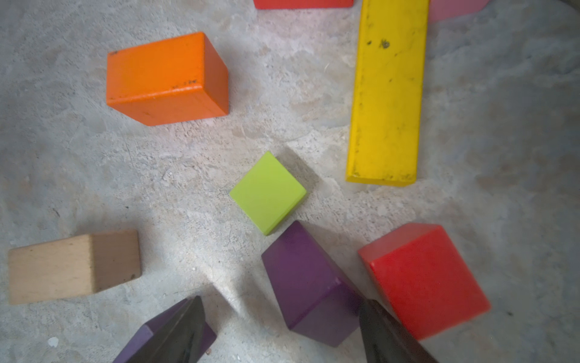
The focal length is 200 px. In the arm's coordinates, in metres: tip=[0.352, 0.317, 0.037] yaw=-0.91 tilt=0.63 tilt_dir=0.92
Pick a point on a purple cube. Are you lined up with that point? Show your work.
Purple cube: pixel (319, 298)
Spot straight below the gripper: (283, 305)
Offset right in the picture ≈ 0.016 m
Offset up in the picture ≈ 0.008 m
Picture right, in the arm's axes = (cos(yaw), sin(yaw)) = (cos(-0.91), sin(-0.91)) = (0.614, -0.790)
Picture up, in the arm's axes = (-sin(yaw), cos(yaw)) = (0.790, 0.614)
Move = offset right × picture right + offset up × picture up = 0.016 × (0.614, -0.790) + 0.008 × (0.790, 0.614) = (0.016, -0.008) m
Goal = tip + move = (0.352, 0.317) + (0.016, -0.008) = (0.368, 0.309) m
Length of the move = √(0.016² + (-0.008)²) = 0.018 m
Lined up (within 0.02 m)? 0.018 < 0.02, so yes
